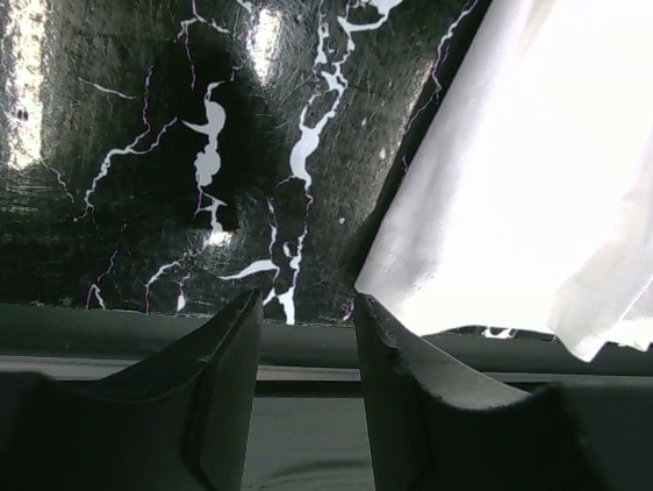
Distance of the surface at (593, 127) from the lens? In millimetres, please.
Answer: 196mm
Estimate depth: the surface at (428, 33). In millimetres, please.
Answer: 155mm
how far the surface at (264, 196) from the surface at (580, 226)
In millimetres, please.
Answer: 155mm
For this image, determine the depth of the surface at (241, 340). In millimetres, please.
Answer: 106mm
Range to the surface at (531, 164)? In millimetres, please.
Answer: 196mm
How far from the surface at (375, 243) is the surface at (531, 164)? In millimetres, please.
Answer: 77mm
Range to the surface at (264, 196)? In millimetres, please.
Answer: 165mm
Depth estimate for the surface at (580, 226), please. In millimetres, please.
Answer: 220mm
